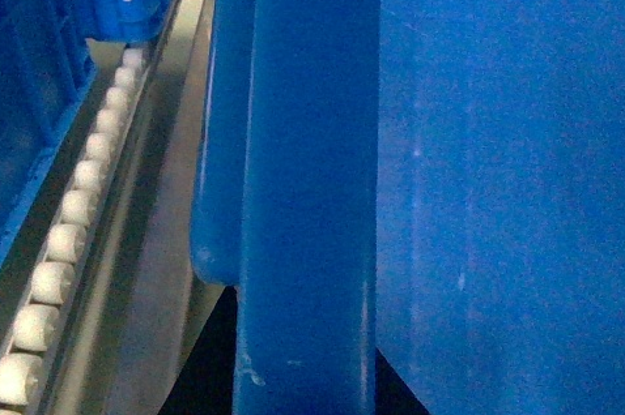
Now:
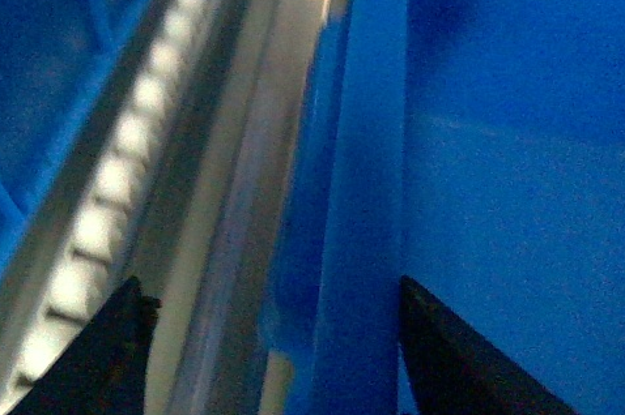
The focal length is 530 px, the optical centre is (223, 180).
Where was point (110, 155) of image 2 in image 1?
[57, 225]
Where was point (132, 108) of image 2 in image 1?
[74, 188]
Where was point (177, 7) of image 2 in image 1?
[107, 106]
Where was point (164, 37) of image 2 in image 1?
[97, 131]
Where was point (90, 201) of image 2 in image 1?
[43, 260]
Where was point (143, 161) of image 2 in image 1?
[84, 224]
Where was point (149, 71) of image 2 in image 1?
[86, 157]
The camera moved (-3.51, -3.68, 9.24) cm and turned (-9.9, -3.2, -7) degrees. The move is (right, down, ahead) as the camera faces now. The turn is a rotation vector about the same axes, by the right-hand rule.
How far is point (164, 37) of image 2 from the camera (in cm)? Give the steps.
Same point in image 1: (97, 131)
Lens distortion: small
With the camera's turn undone = (97, 131) rotated by (9.9, 3.2, 7) degrees = (137, 24)
Disparity in x = 137 - 164 = -27 px
Pixels from centre = 137 - 223 = -86 px
Depth = (focal length * move right - pixels from centre * move ahead) / disparity = (530 * (-3.51) - (-86) * 9.24) / (-27) = (-1860.3 - (-794.64)) / (-27) = -1065.66 / (-27) = 39.5 cm
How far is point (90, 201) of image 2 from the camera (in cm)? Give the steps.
Same point in image 1: (43, 260)
Lens distortion: small
With the camera's turn undone = (43, 260) rotated by (9.9, 3.2, 7) degrees = (74, 147)
Disparity in y = 147 - 201 = -54 px
Pixels from centre = 147 - 180 = -33 px
Depth = (focal length * move down - pixels from centre * move ahead) / disparity = (530 * (-3.68) - (-33) * 9.24) / (-54) = (-1950.4 - (-304.92)) / (-54) = -1645.48 / (-54) = 30.5 cm
